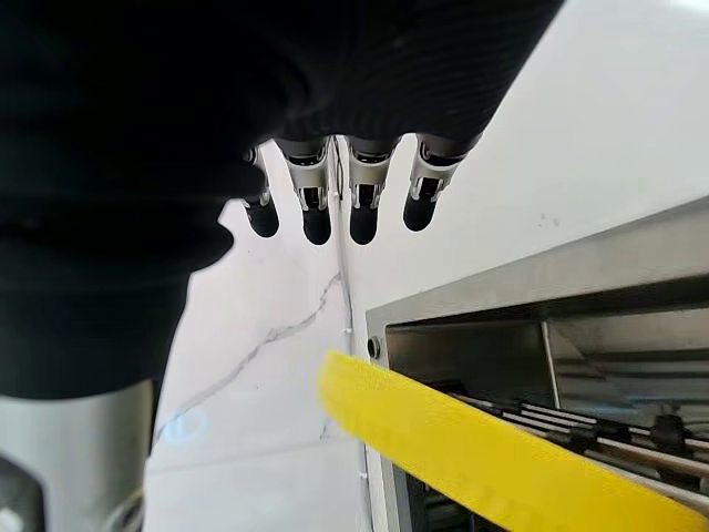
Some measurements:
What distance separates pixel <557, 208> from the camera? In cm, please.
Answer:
16.1 cm
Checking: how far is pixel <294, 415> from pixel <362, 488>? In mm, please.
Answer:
151 mm
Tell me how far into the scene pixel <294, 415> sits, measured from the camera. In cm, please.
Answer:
51.2 cm
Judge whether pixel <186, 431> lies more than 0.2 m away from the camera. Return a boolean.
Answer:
True
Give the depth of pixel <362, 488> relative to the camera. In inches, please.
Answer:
20.5 in
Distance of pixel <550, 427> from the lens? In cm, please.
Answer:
19.6 cm
